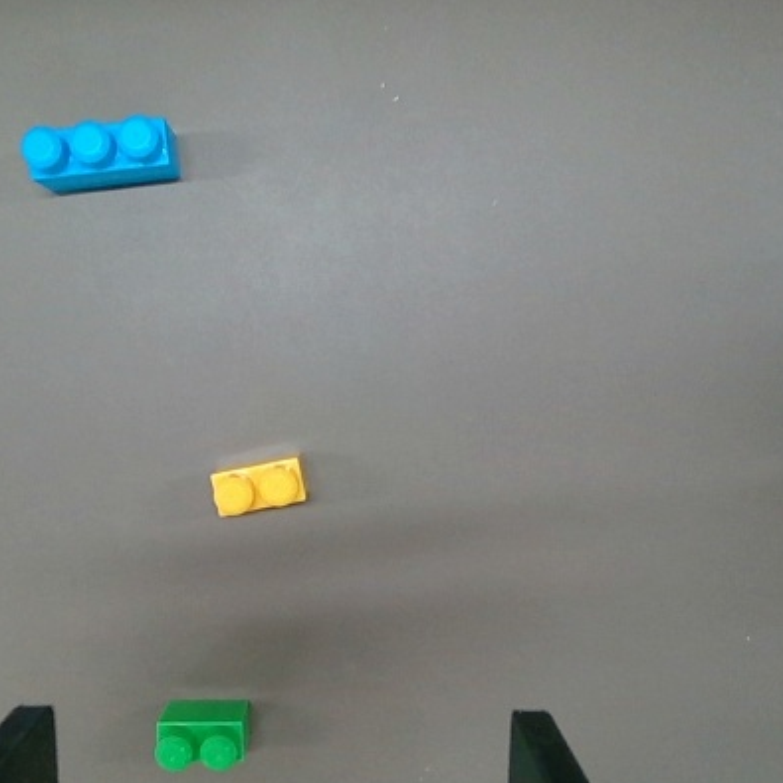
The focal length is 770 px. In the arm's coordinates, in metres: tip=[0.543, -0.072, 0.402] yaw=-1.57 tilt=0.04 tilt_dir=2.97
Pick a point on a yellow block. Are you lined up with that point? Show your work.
Yellow block: pixel (264, 486)
Where the gripper would land: (326, 448)
Offset right in the picture ≈ -0.042 m
Offset up in the picture ≈ -0.020 m
Picture right, in the arm's axes = (cos(yaw), sin(yaw)) = (cos(-1.57), sin(-1.57)) = (0.001, -1.000)
Picture up, in the arm's axes = (-sin(yaw), cos(yaw)) = (1.000, 0.001)
Move = offset right × picture right + offset up × picture up = -0.042 × (0.001, -1.000) + (-0.020) × (1.000, 0.001) = (-0.020, 0.042) m
Goal = tip + move = (0.543, -0.072) + (-0.020, 0.042) = (0.523, -0.030) m
Length of the move = √((-0.020)² + 0.042²) = 0.047 m
Lined up (within 0.02 m)? 0.047 ≥ 0.02, so no
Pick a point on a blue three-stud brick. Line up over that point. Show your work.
Blue three-stud brick: pixel (94, 155)
Where the gripper would land: (326, 448)
Offset right in the picture ≈ -0.147 m
Offset up in the picture ≈ 0.204 m
Picture right, in the arm's axes = (cos(yaw), sin(yaw)) = (cos(-1.57), sin(-1.57)) = (0.001, -1.000)
Picture up, in the arm's axes = (-sin(yaw), cos(yaw)) = (1.000, 0.001)
Move = offset right × picture right + offset up × picture up = -0.147 × (0.001, -1.000) + 0.204 × (1.000, 0.001) = (0.204, 0.147) m
Goal = tip + move = (0.543, -0.072) + (0.204, 0.147) = (0.747, 0.075) m
Length of the move = √(0.204² + 0.147²) = 0.251 m
Lined up already (within 0.02 m)? 0.251 ≥ 0.02, so no
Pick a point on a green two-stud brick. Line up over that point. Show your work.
Green two-stud brick: pixel (207, 730)
Where the gripper would land: (326, 448)
Offset right in the picture ≈ -0.090 m
Offset up in the picture ≈ -0.202 m
Picture right, in the arm's axes = (cos(yaw), sin(yaw)) = (cos(-1.57), sin(-1.57)) = (0.001, -1.000)
Picture up, in the arm's axes = (-sin(yaw), cos(yaw)) = (1.000, 0.001)
Move = offset right × picture right + offset up × picture up = -0.090 × (0.001, -1.000) + (-0.202) × (1.000, 0.001) = (-0.202, 0.090) m
Goal = tip + move = (0.543, -0.072) + (-0.202, 0.090) = (0.341, 0.018) m
Length of the move = √((-0.202)² + 0.090²) = 0.221 m
Lined up already (within 0.02 m)? 0.221 ≥ 0.02, so no
